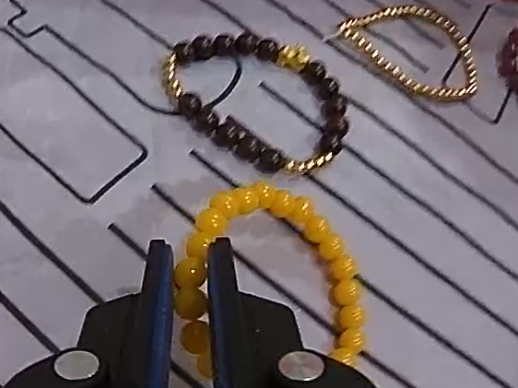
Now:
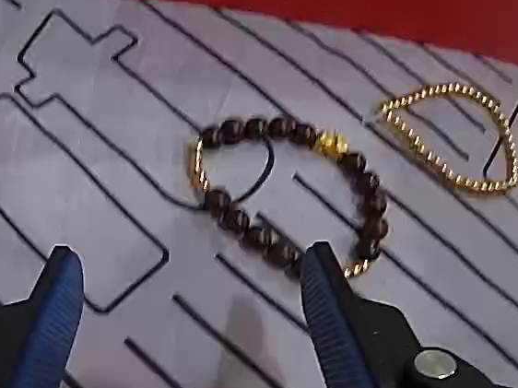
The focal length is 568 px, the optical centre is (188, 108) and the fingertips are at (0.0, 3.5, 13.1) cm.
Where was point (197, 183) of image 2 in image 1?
[171, 90]
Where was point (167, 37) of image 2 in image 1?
out of view
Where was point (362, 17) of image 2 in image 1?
out of view
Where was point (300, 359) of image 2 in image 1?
[270, 240]
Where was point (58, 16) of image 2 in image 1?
out of view
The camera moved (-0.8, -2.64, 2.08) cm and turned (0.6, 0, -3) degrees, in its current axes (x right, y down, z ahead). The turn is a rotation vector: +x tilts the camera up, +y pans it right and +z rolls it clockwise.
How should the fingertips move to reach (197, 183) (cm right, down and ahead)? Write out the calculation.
In image 1: (171, 90)
Lens distortion: small
With the camera's turn undone = (171, 90) rotated by (-0.6, 0, 3) degrees = (172, 95)
Shift in y = 95 - 183 = -88 px
Pixels from centre = 95 - 108 = -13 px
Depth = (focal length * move down - pixels from centre * move ahead) / shift = (568 * (-2.64) - (-13) * 2.08) / (-88) = (-1499.52 - (-27.04)) / (-88) = -1472.48 / (-88) = 16.7 cm
Right of the camera = (x - centre x) * depth / focal length = (197 - 188) * 16.7 / 568 = 0.3 cm
Down from the camera = (y - centre y) * depth / focal length = (183 - 108) * 16.7 / 568 = 2.2 cm
From the fingertips = (right, down, depth) - fingertips = (0.3, 2.2, 16.7) - (0.0, 3.5, 13.1) = (0.3, -1.3, 3.6) cm
Between the fingers? no
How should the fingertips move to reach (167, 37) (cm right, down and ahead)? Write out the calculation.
In image 1: out of view, so can't triangulate
Estimated depth: about 20.5 cm
Right of the camera = (x - centre x) * depth / focal length = (167 - 188) * 20.5 / 568 = -0.8 cm
Down from the camera = (y - centre y) * depth / focal length = (37 - 108) * 20.5 / 568 = -2.6 cm
From the fingertips = (right, down, depth) - fingertips = (-0.8, -2.6, 20.5) - (0.0, 3.5, 13.1) = (-0.8, -6.1, 7.4) cm
Between the fingers? no
